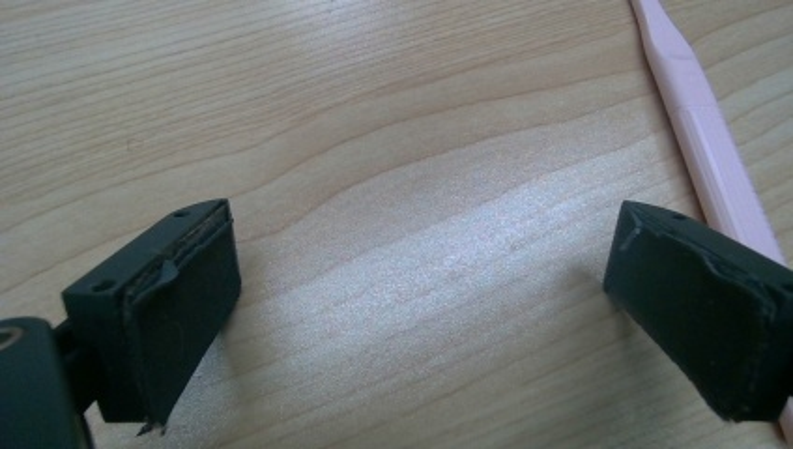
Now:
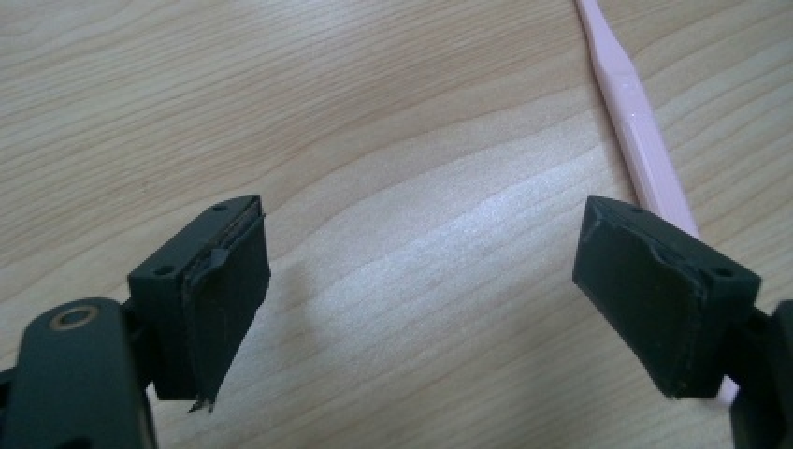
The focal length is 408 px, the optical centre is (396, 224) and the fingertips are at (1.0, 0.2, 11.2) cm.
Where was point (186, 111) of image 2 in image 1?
[185, 68]
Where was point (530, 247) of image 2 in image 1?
[568, 244]
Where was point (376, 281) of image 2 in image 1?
[384, 269]
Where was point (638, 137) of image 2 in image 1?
[701, 128]
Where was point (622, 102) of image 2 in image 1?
[681, 89]
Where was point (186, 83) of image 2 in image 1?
[189, 39]
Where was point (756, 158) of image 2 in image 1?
out of view
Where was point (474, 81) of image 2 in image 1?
[508, 59]
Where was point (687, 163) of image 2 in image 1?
[755, 162]
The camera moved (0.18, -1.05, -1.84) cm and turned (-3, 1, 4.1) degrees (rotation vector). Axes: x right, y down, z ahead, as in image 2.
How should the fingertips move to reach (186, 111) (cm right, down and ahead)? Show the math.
Match in image 1: (185, 68)
Lens distortion: small
With the camera's turn undone = (185, 68) rotated by (3, -1, -4.1) degrees = (160, 58)
Shift in y = 58 - 111 = -53 px
Pixels from centre = 58 - 224 = -166 px
Depth = (focal length * move down - pixels from centre * move ahead) / shift = (408 * (-1.05) - (-166) * (-1.84)) / (-53) = (-428.4 - 305.44) / (-53) = -733.84 / (-53) = 13.8 cm
Right of the camera = (x - centre x) * depth / focal length = (186 - 396) * 13.8 / 408 = -7.1 cm
Down from the camera = (y - centre y) * depth / focal length = (111 - 224) * 13.8 / 408 = -3.8 cm
From the fingertips = (right, down, depth) - fingertips = (-7.1, -3.8, 13.8) - (1.0, 0.2, 11.2) = (-8.1, -4.0, 2.6) cm
Between the fingers? no
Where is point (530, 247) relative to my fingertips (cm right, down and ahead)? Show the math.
Match in image 1: (568, 244)
Lens distortion: small
With the camera's turn undone = (568, 244) rotated by (3, -1, -4.1) degrees = (560, 211)
Shift in y = 211 - 247 = -36 px
Pixels from centre = 211 - 224 = -13 px
Depth = (focal length * move down - pixels from centre * move ahead) / shift = (408 * (-1.05) - (-13) * (-1.84)) / (-36) = (-428.4 - 23.92) / (-36) = -452.32 / (-36) = 12.6 cm
Right of the camera = (x - centre x) * depth / focal length = (530 - 396) * 12.6 / 408 = 4.1 cm
Down from the camera = (y - centre y) * depth / focal length = (247 - 224) * 12.6 / 408 = 0.7 cm
From the fingertips = (right, down, depth) - fingertips = (4.1, 0.7, 12.6) - (1.0, 0.2, 11.2) = (3.1, 0.5, 1.4) cm
Between the fingers? maybe
